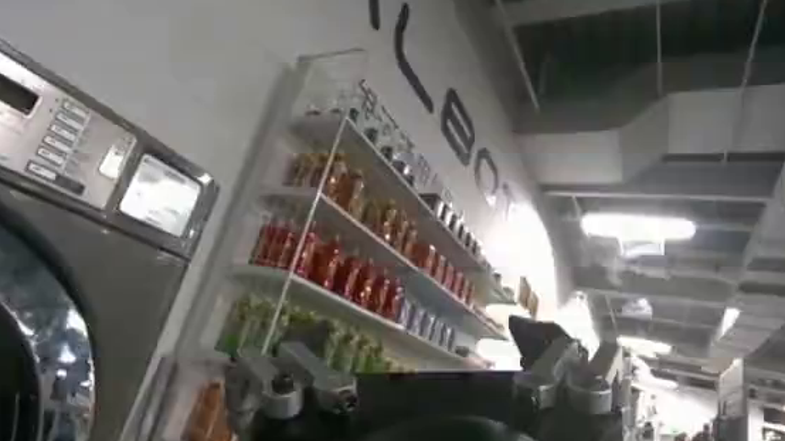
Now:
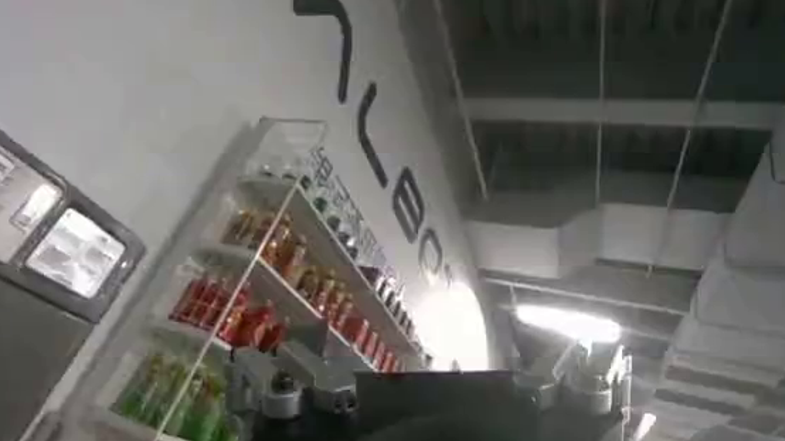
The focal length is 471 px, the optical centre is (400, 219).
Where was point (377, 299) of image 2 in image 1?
[440, 224]
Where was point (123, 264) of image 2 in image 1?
[203, 203]
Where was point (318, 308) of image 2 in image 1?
[384, 238]
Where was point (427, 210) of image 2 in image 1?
[477, 130]
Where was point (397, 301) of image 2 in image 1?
[460, 224]
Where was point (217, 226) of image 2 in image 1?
[276, 170]
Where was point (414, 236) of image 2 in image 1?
[468, 157]
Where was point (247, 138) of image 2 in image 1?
[289, 80]
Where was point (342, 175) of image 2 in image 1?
[387, 105]
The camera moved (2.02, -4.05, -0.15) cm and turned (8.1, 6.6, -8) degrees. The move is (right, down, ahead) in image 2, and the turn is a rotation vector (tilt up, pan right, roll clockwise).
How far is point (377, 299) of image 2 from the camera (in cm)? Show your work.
In image 1: (440, 224)
Lens distortion: small
With the camera's turn undone = (440, 224) rotated by (-8.1, -6.6, 8) degrees = (380, 293)
Shift in y = 293 - 299 = -6 px, too small to triangulate
Estimated depth: about 272.7 cm
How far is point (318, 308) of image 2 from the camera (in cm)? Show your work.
In image 1: (384, 238)
Lens distortion: small
With the camera's turn undone = (384, 238) rotated by (-8.1, -6.6, 8) degrees = (321, 300)
Shift in y = 300 - 308 = -8 px, too small to triangulate
Estimated depth: about 225.2 cm
